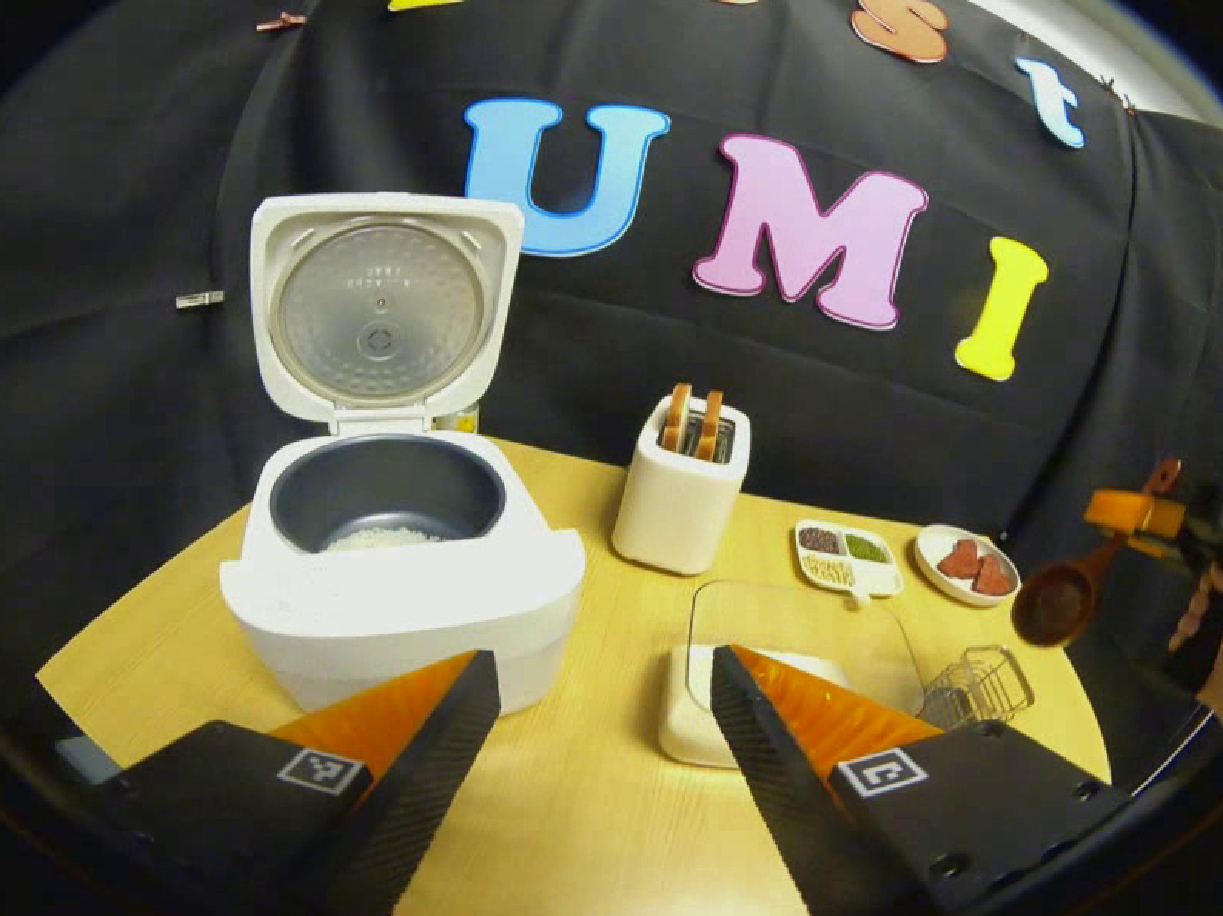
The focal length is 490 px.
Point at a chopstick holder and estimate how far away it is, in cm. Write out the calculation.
Location: (680, 502)
Endpoints: (630, 461), (736, 497)
Span in pixels = √((736 − 630)² + (497 − 461)²) = 112 px
Actual span ≈ 12.0 cm
Distance = focal length × actual span ÷ span in pixels = 490 × 12.0 ÷ 112 = 52.5 cm
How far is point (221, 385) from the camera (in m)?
0.757
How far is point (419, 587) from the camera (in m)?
0.243
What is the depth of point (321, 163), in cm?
63.8
